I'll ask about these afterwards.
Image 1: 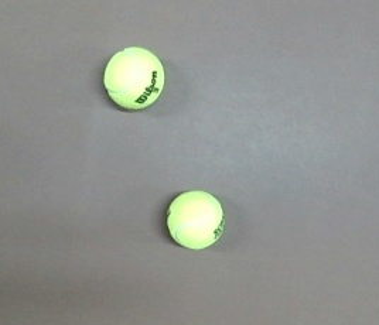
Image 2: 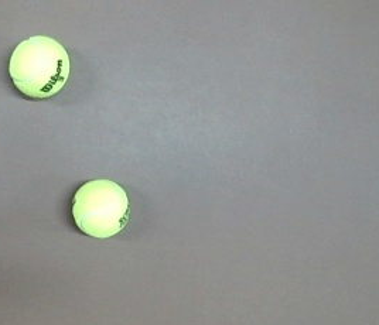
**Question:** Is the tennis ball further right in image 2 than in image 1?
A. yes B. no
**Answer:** B

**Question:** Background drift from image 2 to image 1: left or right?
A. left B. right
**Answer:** B

